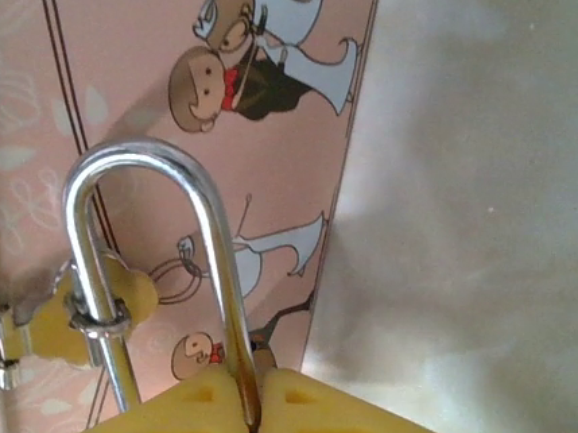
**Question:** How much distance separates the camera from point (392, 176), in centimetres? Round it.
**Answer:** 10 centimetres

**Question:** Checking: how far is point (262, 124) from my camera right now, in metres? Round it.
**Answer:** 0.10 metres

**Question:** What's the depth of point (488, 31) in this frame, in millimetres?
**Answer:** 84 millimetres

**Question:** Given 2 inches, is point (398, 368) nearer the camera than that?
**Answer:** No

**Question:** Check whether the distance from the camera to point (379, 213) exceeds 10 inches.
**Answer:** No

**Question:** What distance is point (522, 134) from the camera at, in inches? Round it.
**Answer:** 3 inches

